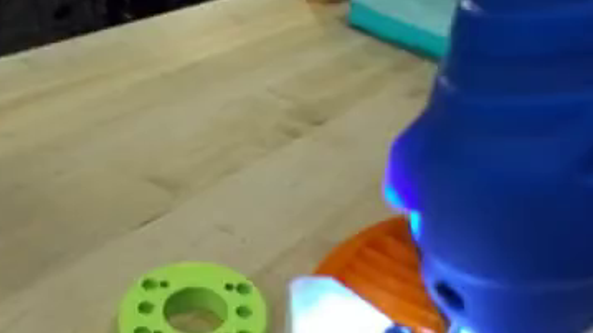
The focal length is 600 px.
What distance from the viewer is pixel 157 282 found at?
35.6 centimetres

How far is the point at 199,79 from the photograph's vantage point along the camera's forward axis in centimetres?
63.7

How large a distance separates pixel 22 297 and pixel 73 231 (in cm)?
6.7

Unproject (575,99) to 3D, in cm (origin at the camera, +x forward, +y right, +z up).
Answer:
(7.3, 3.3, 0.8)

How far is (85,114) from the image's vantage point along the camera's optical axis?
544 mm

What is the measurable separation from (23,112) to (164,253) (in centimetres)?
22.7

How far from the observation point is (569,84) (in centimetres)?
7.4

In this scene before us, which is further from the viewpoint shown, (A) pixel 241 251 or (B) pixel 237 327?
(A) pixel 241 251

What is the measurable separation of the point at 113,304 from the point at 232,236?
101 millimetres

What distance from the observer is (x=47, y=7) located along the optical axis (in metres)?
2.838

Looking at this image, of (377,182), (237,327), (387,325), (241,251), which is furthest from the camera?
(377,182)

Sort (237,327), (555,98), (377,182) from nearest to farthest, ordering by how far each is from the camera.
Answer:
(555,98)
(237,327)
(377,182)

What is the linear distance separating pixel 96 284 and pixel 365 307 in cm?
30.0

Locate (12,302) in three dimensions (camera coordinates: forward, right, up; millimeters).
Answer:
(351, -172, -83)

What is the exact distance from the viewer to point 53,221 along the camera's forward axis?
41.6 cm

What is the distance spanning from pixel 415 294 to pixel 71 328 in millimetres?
284

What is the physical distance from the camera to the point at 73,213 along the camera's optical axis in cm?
42.6

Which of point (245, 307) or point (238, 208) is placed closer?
point (245, 307)

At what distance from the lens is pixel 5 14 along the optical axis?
270.2 centimetres

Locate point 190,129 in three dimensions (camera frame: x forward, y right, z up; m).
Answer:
(0.546, -0.097, 0.033)

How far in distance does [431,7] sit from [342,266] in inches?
27.34

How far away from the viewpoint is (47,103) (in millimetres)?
552

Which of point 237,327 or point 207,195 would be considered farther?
point 207,195
